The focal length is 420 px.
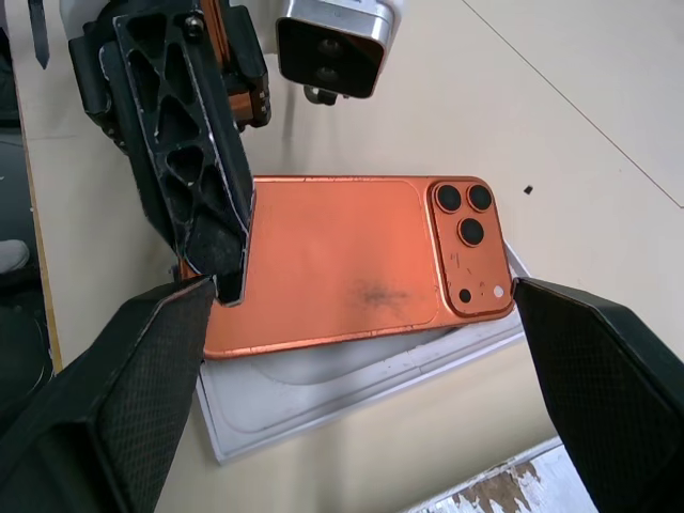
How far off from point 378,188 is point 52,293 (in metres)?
0.166

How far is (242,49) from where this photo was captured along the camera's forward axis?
0.135 meters

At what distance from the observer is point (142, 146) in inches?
4.03

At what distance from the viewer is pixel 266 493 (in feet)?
0.577

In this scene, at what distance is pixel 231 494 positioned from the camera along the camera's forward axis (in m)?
0.174

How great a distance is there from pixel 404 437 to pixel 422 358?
39 millimetres

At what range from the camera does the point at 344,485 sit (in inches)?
7.09

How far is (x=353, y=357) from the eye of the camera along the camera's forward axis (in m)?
0.210

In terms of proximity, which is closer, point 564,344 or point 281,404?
point 564,344

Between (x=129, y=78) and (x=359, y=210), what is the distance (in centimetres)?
11.7

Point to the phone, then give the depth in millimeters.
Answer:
(353, 262), 193 millimeters

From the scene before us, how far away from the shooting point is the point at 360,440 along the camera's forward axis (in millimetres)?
190

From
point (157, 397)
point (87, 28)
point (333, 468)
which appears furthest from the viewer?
point (333, 468)

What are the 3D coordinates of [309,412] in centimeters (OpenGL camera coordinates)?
(-1.2, -7.1, -19.2)

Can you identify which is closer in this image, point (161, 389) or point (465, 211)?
point (161, 389)

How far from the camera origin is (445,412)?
20.2 centimetres

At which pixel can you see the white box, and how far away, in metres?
(322, 390), 0.198 metres

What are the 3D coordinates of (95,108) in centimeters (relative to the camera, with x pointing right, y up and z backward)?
(-6.9, 4.2, -12.0)

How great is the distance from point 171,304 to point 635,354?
76 mm
